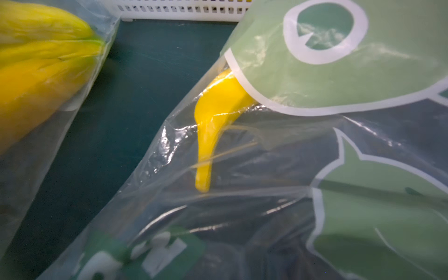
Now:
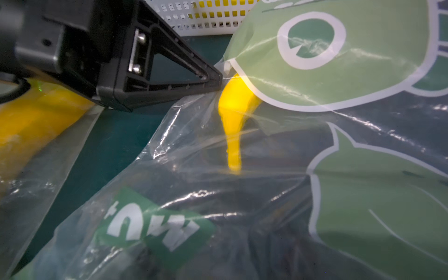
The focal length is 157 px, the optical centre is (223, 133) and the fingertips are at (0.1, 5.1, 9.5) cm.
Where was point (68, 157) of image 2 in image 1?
[36, 168]
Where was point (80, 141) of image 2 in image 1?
[52, 148]
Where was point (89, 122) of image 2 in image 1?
[63, 122]
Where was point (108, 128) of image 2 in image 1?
[87, 130]
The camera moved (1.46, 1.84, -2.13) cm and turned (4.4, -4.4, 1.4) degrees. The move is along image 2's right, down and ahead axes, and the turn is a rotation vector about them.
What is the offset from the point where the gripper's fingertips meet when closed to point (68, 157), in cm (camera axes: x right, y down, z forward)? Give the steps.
In image 1: (36, 168)
Lens distortion: small
Without the rotation = (36, 168) rotated by (-4.4, 4.4, -1.4) degrees = (60, 182)
Parallax in y = 182 - 157 = 25 px
Pixels from centre = 182 - 133 = 49 px
Depth = (focal length · move down - pixels from centre · move ahead) / parallax = (157 · 1.84 - 49 · (-2.13)) / 25 = (288.88 - (-104.37)) / 25 = 393.25 / 25 = 15.7 cm
Right of the camera ≈ -15.6 cm
Down from the camera ≈ 2.2 cm
Offset = (right, down, depth) - fingertips = (-15.6, 2.2, 15.7) - (0.1, 5.1, 9.5) = (-15.7, -2.9, 6.2) cm
Between the fingers? no
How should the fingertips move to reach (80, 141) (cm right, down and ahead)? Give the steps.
In image 1: (52, 148)
Lens distortion: small
Without the rotation = (52, 148) rotated by (-4.4, 4.4, -1.4) degrees = (75, 162)
Parallax in y = 162 - 141 = 21 px
Pixels from centre = 162 - 133 = 29 px
Depth = (focal length · move down - pixels from centre · move ahead) / parallax = (157 · 1.84 - 29 · (-2.13)) / 21 = (288.88 - (-61.77)) / 21 = 350.65 / 21 = 16.7 cm
Right of the camera = (x - centre x) · depth / focal length = (80 - 223) · 16.7 / 157 = -15.2 cm
Down from the camera = (y - centre y) · depth / focal length = (141 - 133) · 16.7 / 157 = 0.9 cm
Offset = (right, down, depth) - fingertips = (-15.2, 0.9, 16.7) - (0.1, 5.1, 9.5) = (-15.3, -4.2, 7.2) cm
Between the fingers? no
